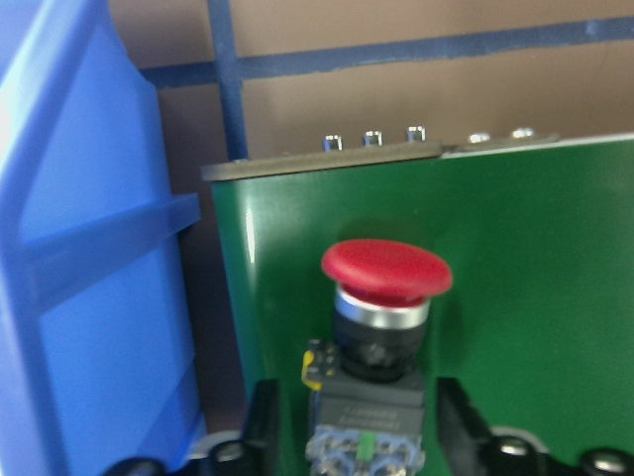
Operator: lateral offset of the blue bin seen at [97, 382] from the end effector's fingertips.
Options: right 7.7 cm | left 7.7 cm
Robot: left 7.7 cm
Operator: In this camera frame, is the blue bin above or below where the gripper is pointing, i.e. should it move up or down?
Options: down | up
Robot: up
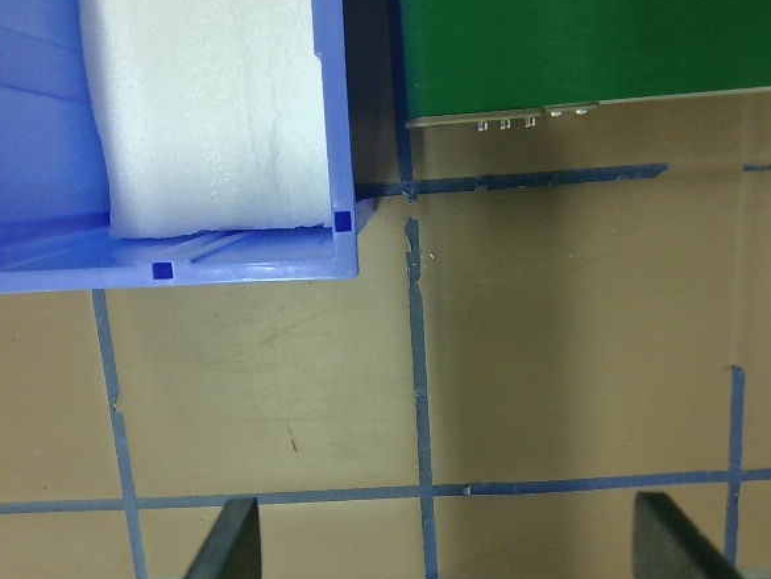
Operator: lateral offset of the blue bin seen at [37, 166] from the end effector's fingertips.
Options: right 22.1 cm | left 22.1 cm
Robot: left 22.1 cm
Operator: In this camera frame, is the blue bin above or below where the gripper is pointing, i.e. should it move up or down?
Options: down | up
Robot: up
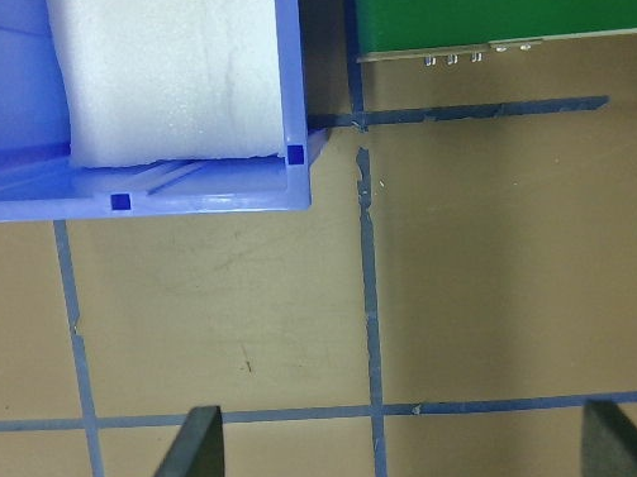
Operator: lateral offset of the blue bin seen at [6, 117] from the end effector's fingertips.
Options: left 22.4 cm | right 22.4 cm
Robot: left 22.4 cm
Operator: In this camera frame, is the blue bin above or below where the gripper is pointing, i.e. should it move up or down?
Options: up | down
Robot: up
